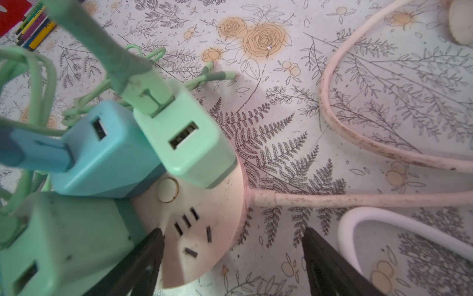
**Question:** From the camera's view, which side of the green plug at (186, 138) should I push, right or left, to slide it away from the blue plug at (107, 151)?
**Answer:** left

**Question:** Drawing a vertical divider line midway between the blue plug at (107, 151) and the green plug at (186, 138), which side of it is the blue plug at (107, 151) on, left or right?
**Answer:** left

